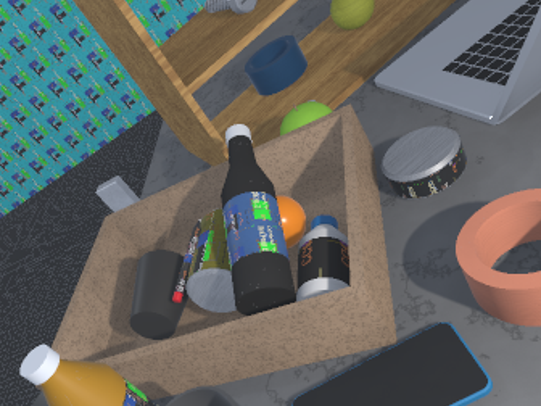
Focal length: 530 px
The can near (424, 161) vs the phone near (388, 397), which is nearer the lens? Reply in plain English.
Between the can near (424, 161) and the phone near (388, 397), the one more in the foreground is the phone.

Estimate depth: the bottle near (322, 260). Reply in plain English.
By my estimate, the bottle near (322, 260) is 0.518 m from the camera.

distance from camera to the point at (479, 239)? Reply in plain English.
The distance from the camera to the point at (479, 239) comes out to 0.466 m.

What depth would a depth sensor at the camera report for the point at (340, 363)? Reply in plain English.
From the viewpoint of this photo, the point at (340, 363) is 0.489 m away.

What depth would a depth sensor at the camera report for the point at (271, 174)? Reply in plain English.
The depth of the point at (271, 174) is 0.724 m.

